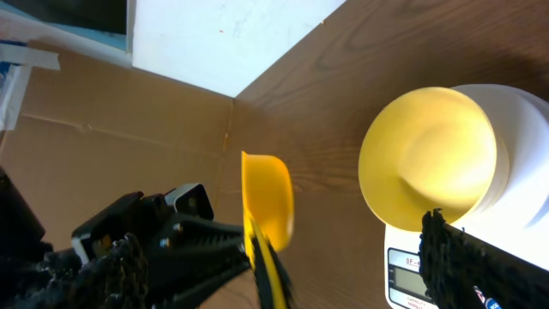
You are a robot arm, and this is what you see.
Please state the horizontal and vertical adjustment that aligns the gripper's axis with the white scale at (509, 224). Right by 172mm and down by 59mm
